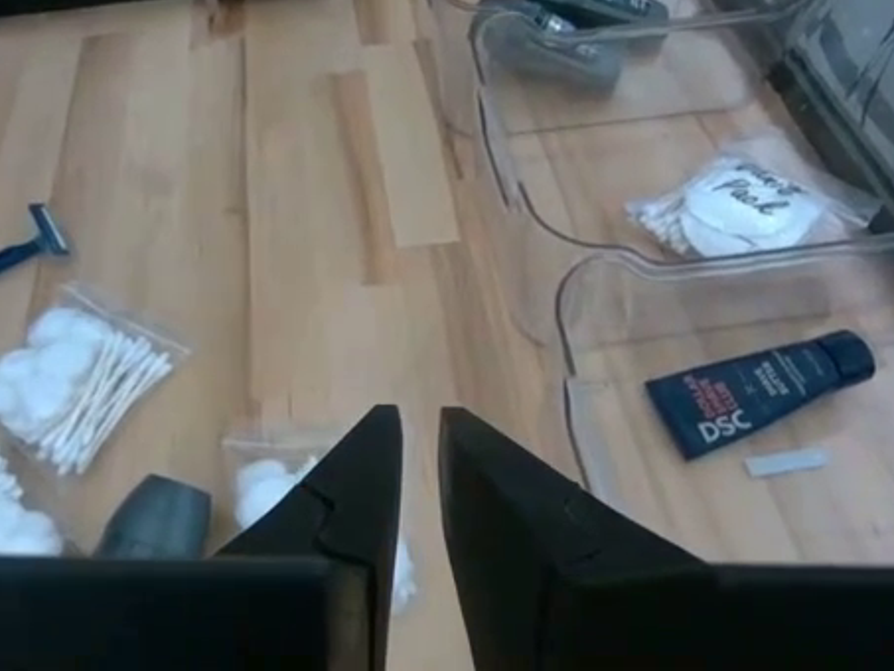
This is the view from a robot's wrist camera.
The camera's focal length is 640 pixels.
Is the dark blue tube near 727,397 wider than a width of 2.2 cm? Answer yes or no.
yes

The white packet near 741,210 won't move. To reach it, does the dark blue tube near 727,397 go up or down in the image?
up

